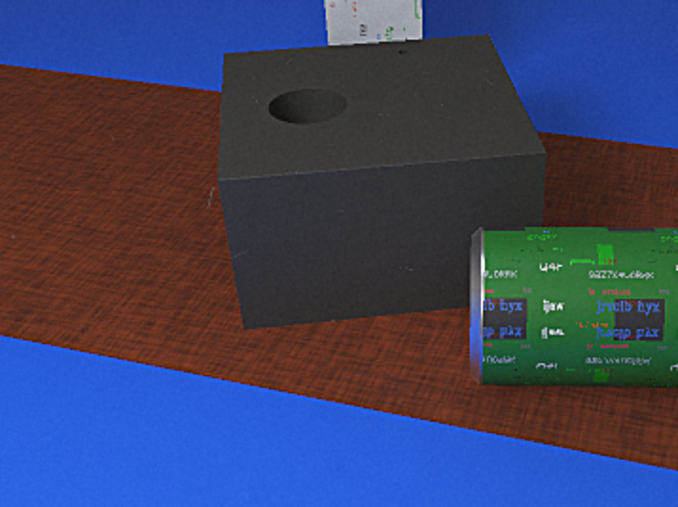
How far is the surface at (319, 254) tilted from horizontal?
90°
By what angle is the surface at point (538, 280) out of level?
35°
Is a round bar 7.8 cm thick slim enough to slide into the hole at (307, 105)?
no
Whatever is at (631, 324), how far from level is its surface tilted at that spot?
64°
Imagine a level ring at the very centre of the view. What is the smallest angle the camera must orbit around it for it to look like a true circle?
56°
